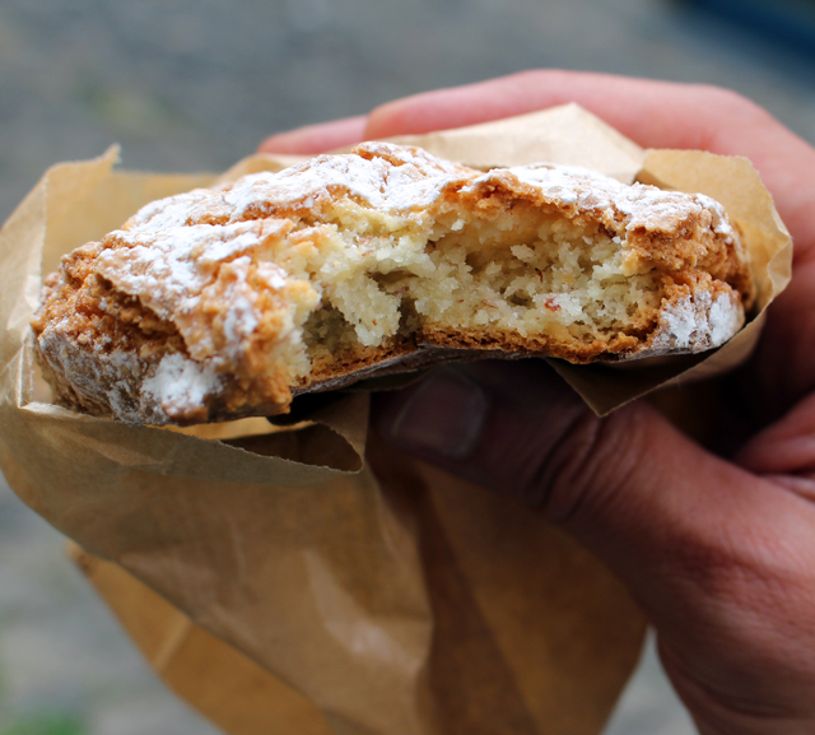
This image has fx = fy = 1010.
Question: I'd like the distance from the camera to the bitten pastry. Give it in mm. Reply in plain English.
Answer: The depth is 132 millimeters.

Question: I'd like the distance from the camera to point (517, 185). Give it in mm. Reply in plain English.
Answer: The depth is 127 millimeters.

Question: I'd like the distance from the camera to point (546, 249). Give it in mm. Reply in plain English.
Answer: The depth is 133 millimeters.

